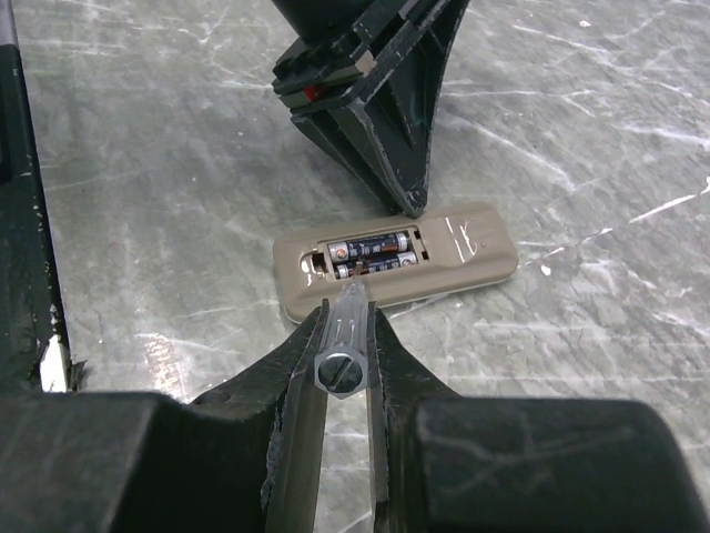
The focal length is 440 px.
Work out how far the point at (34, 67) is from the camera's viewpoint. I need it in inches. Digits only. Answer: 11.4
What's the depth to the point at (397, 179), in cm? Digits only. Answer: 22.7
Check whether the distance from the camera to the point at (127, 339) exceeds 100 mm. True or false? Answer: True.
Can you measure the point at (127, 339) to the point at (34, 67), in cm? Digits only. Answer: 21.1
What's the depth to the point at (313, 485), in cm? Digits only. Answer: 10.0
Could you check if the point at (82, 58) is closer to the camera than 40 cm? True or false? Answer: True.
